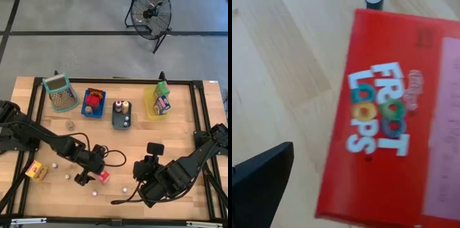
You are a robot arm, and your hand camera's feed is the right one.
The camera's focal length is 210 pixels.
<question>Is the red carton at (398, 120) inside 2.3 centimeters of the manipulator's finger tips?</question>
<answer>Nope.</answer>
